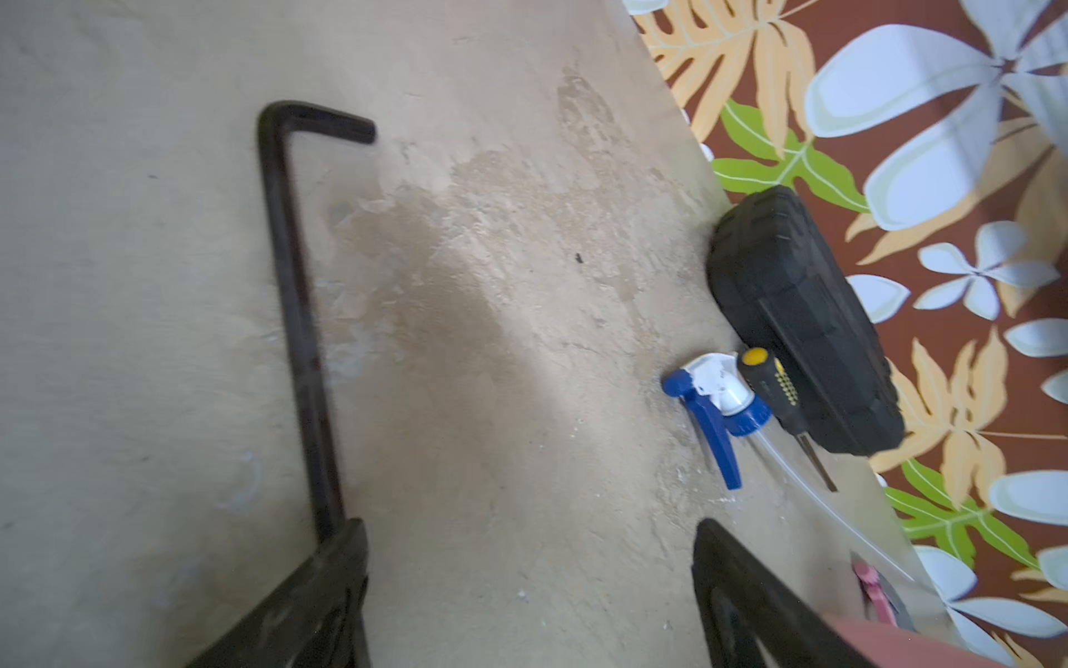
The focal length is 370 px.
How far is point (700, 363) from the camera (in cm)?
25.4
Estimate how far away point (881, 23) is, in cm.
34.1
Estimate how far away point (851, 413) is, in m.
0.34
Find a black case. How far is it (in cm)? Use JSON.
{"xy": [784, 295], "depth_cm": 29.0}
